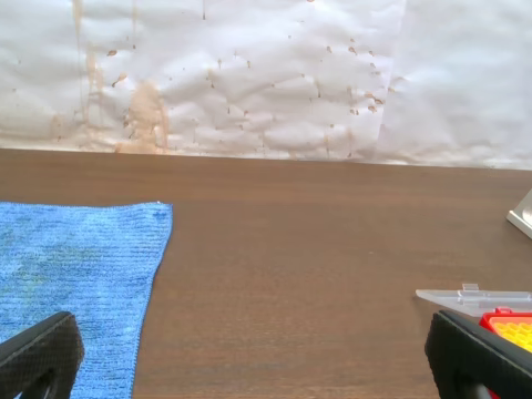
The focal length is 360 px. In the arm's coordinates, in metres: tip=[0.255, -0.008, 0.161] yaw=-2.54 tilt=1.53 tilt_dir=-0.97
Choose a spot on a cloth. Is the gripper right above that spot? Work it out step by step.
Cloth: pixel (9, 288)
Where the gripper would land: below the picture
Gap right in the picture ≈ -0.214 m
Gap up in the picture ≈ 0.163 m
Picture right, in the arm's axes = (cos(yaw), sin(yaw)) = (cos(-2.54), sin(-2.54)) = (-0.824, -0.566)
Picture up, in the arm's axes = (-sin(yaw), cos(yaw)) = (0.566, -0.824)
Move = gap right · picture right + gap up · picture up = -0.214 · (-0.824, -0.566) + 0.163 · (0.566, -0.824) = (0.269, -0.013) m
Goal = tip + move = (0.255, -0.008) + (0.269, -0.013) = (0.524, -0.021) m
Length of the move = √(0.269² + (-0.013)²) = 0.269 m
Lined up (within 0.02 m)? 0.269 ≥ 0.02, so no
